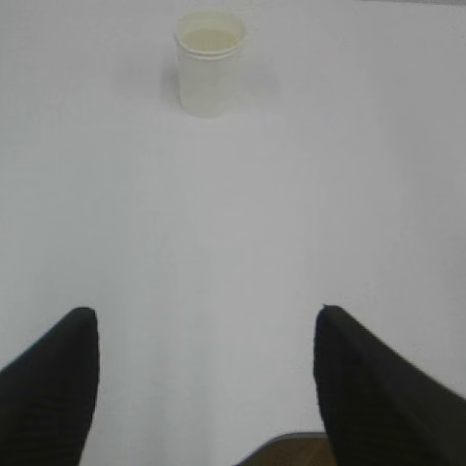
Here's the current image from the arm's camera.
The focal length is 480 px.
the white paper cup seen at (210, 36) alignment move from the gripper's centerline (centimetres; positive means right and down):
(+0.7, -7.0)
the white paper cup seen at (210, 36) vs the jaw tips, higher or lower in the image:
higher
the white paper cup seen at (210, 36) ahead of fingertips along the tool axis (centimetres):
39.8
